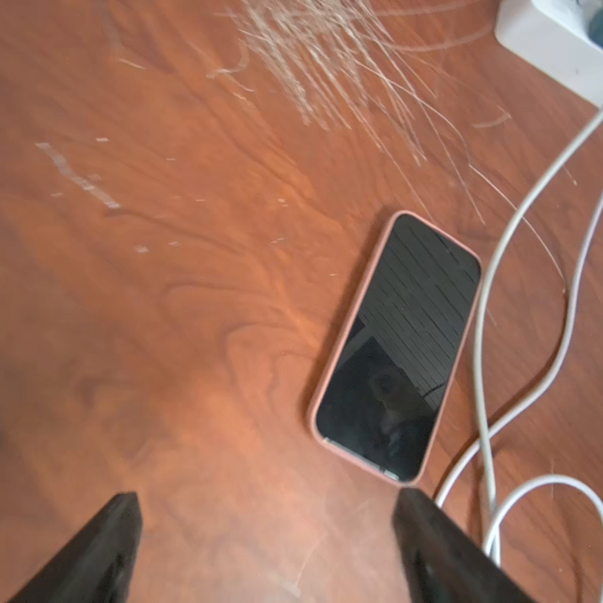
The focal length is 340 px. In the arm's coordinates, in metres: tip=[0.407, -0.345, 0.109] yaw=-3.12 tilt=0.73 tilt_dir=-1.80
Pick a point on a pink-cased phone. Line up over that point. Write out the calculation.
Pink-cased phone: at (354, 459)
Spot straight below the gripper: (234, 449)
Offset right in the image ≈ 0.068 m
Offset up in the image ≈ -0.006 m
Image right, in the arm's axes = (cos(yaw), sin(yaw)) = (cos(-3.12), sin(-3.12)) = (-1.000, -0.022)
Image up, in the arm's axes = (-sin(yaw), cos(yaw)) = (0.022, -1.000)
Move = offset right × image right + offset up × image up = 0.068 × (-1.000, -0.022) + (-0.006) × (0.022, -1.000) = (-0.068, 0.005) m
Target = tip + move = (0.407, -0.345) + (-0.068, 0.005) = (0.339, -0.340) m
Length of the move = √((-0.068)² + 0.005²) = 0.068 m
Lined up before moving (within 0.02 m)? 0.068 ≥ 0.02, so no
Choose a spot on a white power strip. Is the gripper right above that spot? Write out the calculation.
White power strip: at (541, 28)
Spot straight below the gripper: (234, 449)
Offset right in the image ≈ 0.238 m
Offset up in the image ≈ 0.297 m
Image right, in the arm's axes = (cos(yaw), sin(yaw)) = (cos(-3.12), sin(-3.12)) = (-1.000, -0.022)
Image up, in the arm's axes = (-sin(yaw), cos(yaw)) = (0.022, -1.000)
Move = offset right × image right + offset up × image up = 0.238 × (-1.000, -0.022) + 0.297 × (0.022, -1.000) = (-0.231, -0.302) m
Target = tip + move = (0.407, -0.345) + (-0.231, -0.302) = (0.176, -0.647) m
Length of the move = √((-0.231)² + (-0.302)²) = 0.380 m
Lined up (within 0.02 m)? 0.380 ≥ 0.02, so no
